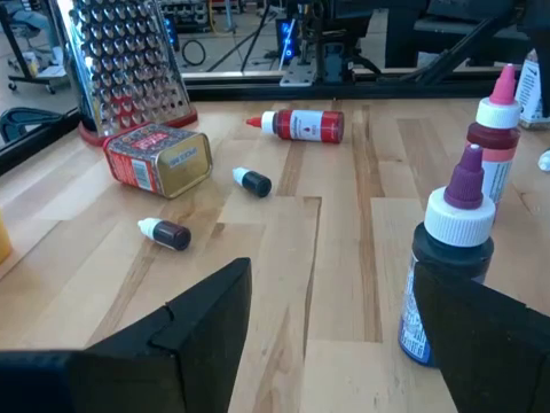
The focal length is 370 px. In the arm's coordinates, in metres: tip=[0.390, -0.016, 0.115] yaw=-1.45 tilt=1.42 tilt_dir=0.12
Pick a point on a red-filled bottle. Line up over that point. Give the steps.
Red-filled bottle: pixel (493, 130)
Going straight down, the gripper lands: below the image
Error right in the image ≈ 0.125 m
Error up in the image ≈ 0.164 m
Image right, in the arm's axes = (cos(yaw), sin(yaw)) = (cos(-1.45), sin(-1.45)) = (0.121, -0.993)
Image up, in the arm's axes = (-sin(yaw), cos(yaw)) = (0.993, 0.121)
Move = error right × image right + error up × image up = 0.125 × (0.121, -0.993) + 0.164 × (0.993, 0.121) = (0.178, -0.104) m
Target = tip + move = (0.390, -0.016) + (0.178, -0.104) = (0.568, -0.120) m
Length of the move = √(0.178² + (-0.104)²) = 0.206 m
Already lined up (within 0.02 m)? 0.206 ≥ 0.02, so no
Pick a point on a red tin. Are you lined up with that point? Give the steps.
Red tin: pixel (155, 157)
Going straight down, the gripper lands: below the image
Error right in the image ≈ -0.139 m
Error up in the image ≈ 0.223 m
Image right, in the arm's axes = (cos(yaw), sin(yaw)) = (cos(-1.45), sin(-1.45)) = (0.121, -0.993)
Image up, in the arm's axes = (-sin(yaw), cos(yaw)) = (0.993, 0.121)
Move = error right × image right + error up × image up = -0.139 × (0.121, -0.993) + 0.223 × (0.993, 0.121) = (0.205, 0.165) m
Target = tip + move = (0.390, -0.016) + (0.205, 0.165) = (0.595, 0.149) m
Length of the move = √(0.205² + 0.165²) = 0.263 m
Lined up (within 0.02 m)? 0.263 ≥ 0.02, so no
